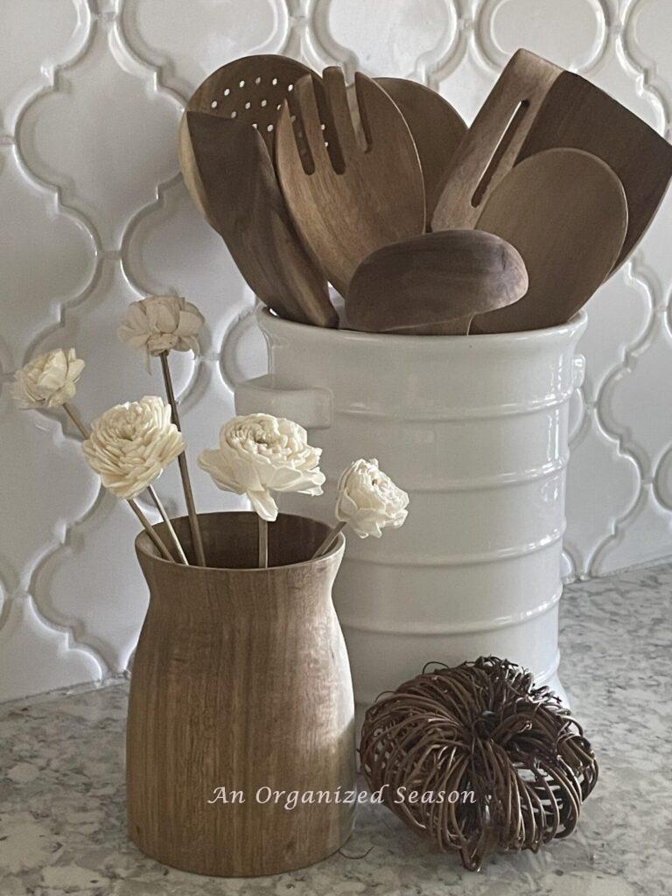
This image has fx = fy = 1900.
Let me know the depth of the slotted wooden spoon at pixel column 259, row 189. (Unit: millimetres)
The camera is 874 millimeters from the slotted wooden spoon at pixel column 259, row 189.
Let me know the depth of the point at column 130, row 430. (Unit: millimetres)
The camera is 788 millimeters from the point at column 130, row 430.
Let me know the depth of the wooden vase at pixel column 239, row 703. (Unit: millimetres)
The camera is 812 millimeters from the wooden vase at pixel column 239, row 703.
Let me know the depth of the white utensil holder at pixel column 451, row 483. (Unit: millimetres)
The camera is 876 millimeters from the white utensil holder at pixel column 451, row 483.
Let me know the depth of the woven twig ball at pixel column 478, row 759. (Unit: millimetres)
The camera is 828 millimeters from the woven twig ball at pixel column 478, row 759.
